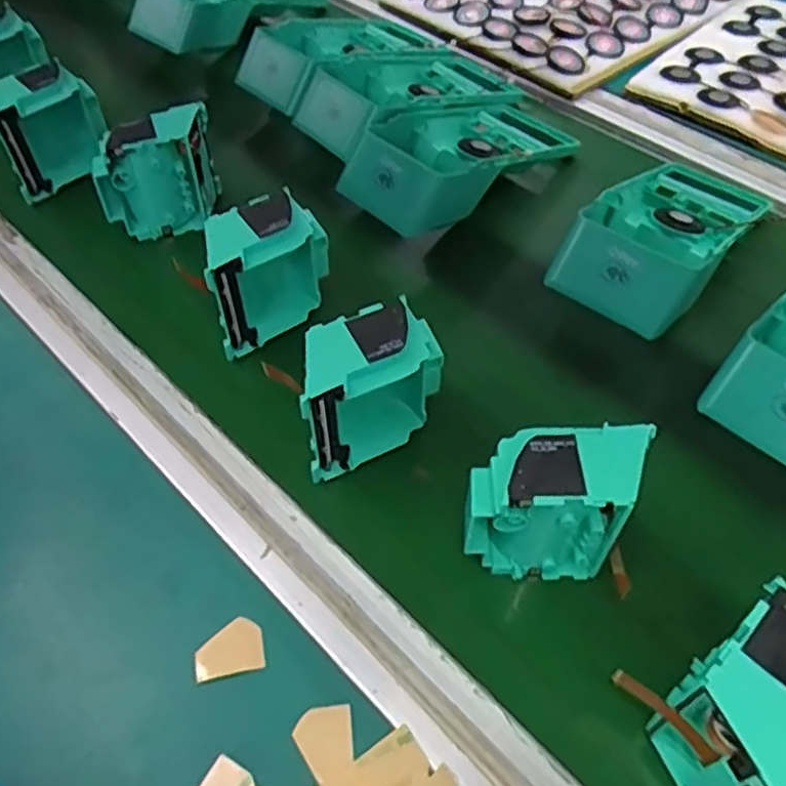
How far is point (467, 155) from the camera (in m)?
0.50
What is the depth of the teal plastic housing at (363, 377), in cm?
36.8
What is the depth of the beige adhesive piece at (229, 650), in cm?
31.5
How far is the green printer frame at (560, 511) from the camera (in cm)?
32.3
